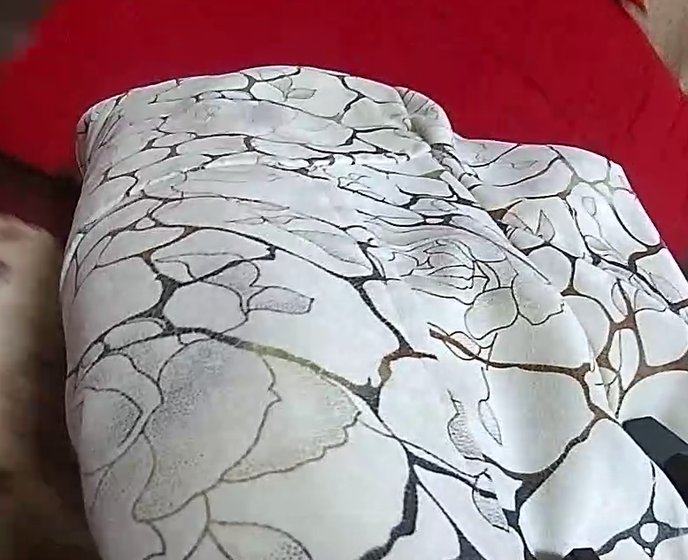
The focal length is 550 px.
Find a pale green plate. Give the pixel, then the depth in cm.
Pale green plate not found.
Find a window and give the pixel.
No window in view.
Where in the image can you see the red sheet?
(361, 3)
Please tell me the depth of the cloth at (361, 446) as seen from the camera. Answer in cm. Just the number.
9.0
